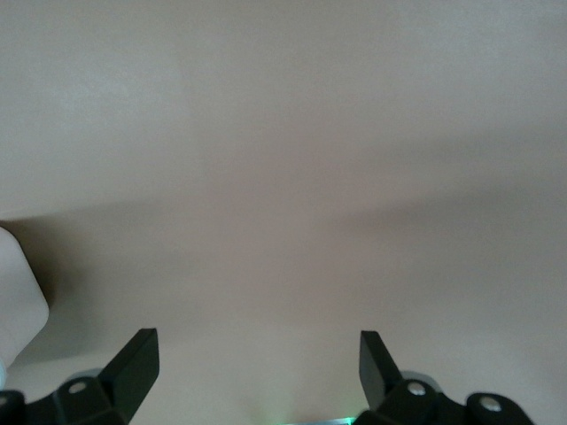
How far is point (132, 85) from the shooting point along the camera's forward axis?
458 millimetres

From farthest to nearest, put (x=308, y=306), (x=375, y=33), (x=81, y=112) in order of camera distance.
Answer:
1. (x=308, y=306)
2. (x=81, y=112)
3. (x=375, y=33)

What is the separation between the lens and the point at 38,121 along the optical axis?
0.47 m

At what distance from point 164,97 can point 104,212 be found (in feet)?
0.64

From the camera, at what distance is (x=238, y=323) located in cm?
57.3

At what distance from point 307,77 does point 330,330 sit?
1.313ft

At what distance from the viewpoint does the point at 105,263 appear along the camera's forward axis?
0.54 meters

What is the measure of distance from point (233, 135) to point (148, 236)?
205 mm

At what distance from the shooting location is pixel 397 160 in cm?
48.8

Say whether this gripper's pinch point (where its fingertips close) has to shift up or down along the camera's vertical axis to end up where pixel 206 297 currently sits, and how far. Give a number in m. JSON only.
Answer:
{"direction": "down", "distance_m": 0.076}

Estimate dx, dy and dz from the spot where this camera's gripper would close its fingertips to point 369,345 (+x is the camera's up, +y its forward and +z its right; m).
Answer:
(0.008, -0.030, 0.044)

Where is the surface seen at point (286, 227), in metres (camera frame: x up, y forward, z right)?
(-0.021, 0.520, 0.001)

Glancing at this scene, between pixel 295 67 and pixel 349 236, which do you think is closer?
pixel 295 67

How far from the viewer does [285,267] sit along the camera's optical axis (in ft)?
1.77

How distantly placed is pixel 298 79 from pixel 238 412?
58.7 cm

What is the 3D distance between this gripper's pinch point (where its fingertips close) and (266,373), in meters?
0.49

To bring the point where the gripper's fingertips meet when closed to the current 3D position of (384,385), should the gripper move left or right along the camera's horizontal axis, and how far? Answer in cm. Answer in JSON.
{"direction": "right", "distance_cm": 4.4}

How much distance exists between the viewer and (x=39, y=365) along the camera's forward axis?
0.60 metres

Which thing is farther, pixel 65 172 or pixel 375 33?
pixel 65 172

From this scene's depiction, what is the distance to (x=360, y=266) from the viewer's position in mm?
539

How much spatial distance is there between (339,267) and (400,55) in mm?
314

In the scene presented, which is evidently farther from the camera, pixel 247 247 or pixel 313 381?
pixel 313 381

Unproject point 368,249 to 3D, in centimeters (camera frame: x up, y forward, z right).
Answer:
(-5.5, 53.0, 12.7)

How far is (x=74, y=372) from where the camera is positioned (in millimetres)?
606

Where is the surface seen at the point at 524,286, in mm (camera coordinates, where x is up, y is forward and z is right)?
(-118, 550, 387)

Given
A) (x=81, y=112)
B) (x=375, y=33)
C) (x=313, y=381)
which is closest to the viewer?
(x=375, y=33)
